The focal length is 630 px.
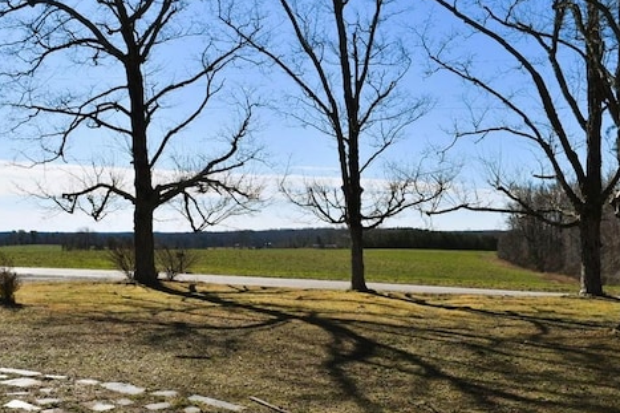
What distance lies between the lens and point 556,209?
57.8 feet

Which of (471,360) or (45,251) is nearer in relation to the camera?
(471,360)

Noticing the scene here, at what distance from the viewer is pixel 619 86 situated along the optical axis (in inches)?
353

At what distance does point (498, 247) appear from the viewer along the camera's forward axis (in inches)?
2374

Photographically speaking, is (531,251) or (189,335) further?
(531,251)

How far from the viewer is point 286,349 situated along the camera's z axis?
8.07 meters

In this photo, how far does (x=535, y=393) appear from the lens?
575 cm

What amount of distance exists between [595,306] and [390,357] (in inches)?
310

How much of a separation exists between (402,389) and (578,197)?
42.7 feet

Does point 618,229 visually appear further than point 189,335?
Yes

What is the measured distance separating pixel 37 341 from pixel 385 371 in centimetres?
475

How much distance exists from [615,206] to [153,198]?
12.1 meters

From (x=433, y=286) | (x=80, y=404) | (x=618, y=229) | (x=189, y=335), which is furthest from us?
(x=618, y=229)

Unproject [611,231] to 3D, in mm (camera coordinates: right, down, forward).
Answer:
(20398, 1736, 43347)

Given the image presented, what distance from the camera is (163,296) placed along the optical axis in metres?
14.7

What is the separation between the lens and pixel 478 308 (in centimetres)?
1351

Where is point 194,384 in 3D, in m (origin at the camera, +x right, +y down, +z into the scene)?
(-1.13, 1.75, 6.10)

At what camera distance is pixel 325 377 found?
21.3 feet

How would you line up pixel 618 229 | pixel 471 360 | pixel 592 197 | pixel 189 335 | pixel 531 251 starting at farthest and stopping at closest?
pixel 531 251 → pixel 618 229 → pixel 592 197 → pixel 189 335 → pixel 471 360

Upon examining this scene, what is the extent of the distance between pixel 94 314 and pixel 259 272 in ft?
60.8

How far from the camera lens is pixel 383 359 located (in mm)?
7438

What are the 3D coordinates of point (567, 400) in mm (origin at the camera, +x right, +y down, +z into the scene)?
(2240, 1689, 5496)

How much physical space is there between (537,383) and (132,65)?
14.6m
